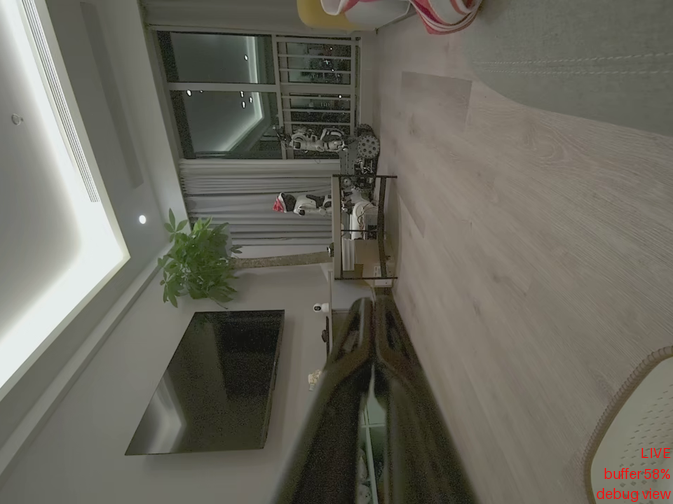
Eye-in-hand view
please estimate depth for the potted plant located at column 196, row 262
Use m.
3.81m
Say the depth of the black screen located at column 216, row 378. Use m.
2.54m
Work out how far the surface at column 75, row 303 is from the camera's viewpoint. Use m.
3.10m
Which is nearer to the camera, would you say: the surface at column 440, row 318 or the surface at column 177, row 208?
The surface at column 440, row 318
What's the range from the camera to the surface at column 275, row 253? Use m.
4.00m
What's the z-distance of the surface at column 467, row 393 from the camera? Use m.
1.29m
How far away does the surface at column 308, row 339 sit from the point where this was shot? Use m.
2.73m
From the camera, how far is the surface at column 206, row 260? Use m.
3.84m
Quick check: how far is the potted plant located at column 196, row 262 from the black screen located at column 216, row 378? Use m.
1.60m
